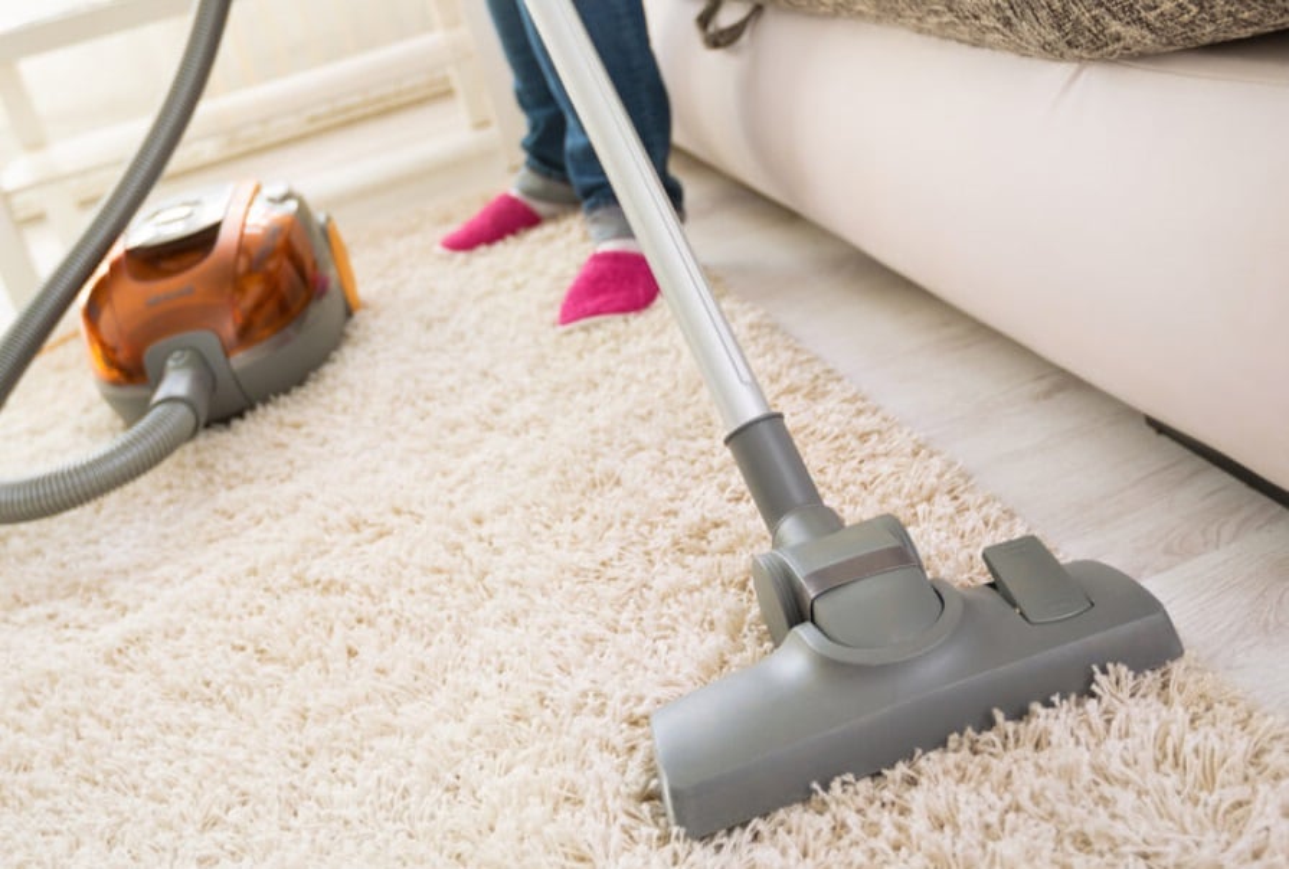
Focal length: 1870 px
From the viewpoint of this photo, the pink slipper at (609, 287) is 1.81 metres away.
